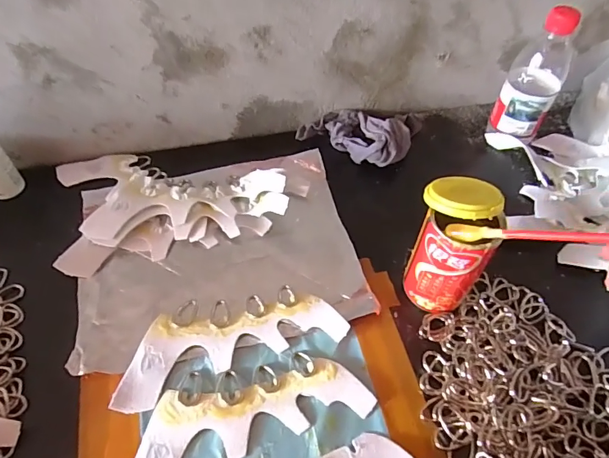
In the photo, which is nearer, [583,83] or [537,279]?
[537,279]

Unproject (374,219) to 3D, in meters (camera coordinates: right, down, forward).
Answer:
(0.082, -0.011, 0.519)

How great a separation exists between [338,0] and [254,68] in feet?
0.404

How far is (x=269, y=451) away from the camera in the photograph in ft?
1.210

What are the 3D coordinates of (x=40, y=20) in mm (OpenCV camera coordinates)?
(-264, -208, 437)

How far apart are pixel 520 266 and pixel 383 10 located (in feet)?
1.087

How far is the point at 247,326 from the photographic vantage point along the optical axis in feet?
1.412

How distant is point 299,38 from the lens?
51.2cm

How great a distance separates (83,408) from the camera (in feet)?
1.264

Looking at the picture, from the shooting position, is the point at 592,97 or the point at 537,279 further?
the point at 592,97

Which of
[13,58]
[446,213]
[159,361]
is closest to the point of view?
[446,213]

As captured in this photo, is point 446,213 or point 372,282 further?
point 372,282

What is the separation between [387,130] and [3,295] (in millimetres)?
465

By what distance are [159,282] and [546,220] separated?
443 mm

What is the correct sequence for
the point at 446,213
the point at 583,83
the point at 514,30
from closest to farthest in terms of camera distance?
the point at 446,213 → the point at 514,30 → the point at 583,83

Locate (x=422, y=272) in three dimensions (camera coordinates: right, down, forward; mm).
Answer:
(111, 40, 410)

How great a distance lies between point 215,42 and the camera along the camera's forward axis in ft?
1.618

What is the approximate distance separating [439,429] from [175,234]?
0.331 meters

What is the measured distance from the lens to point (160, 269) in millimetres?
473

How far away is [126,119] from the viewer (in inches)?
21.61

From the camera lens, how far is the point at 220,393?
0.393m

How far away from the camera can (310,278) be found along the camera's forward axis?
0.469 meters

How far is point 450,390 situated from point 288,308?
16.8 centimetres
